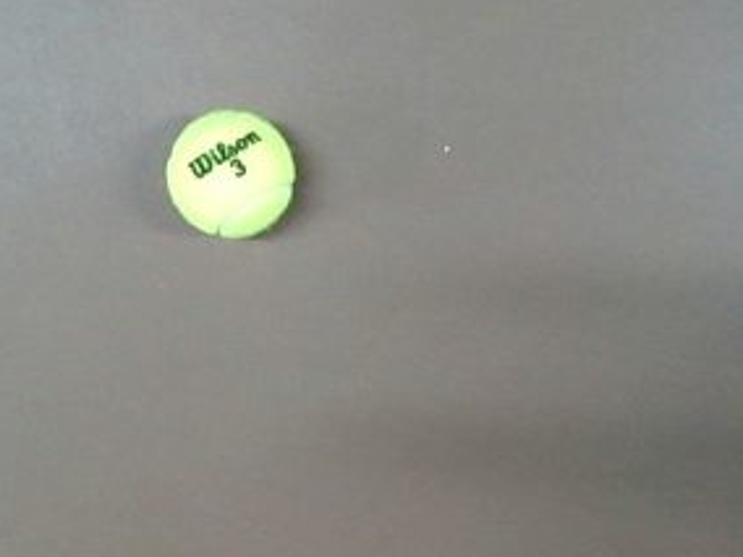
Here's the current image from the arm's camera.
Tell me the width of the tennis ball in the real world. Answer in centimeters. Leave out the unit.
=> 6.9
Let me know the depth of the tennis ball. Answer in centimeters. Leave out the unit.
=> 52.3
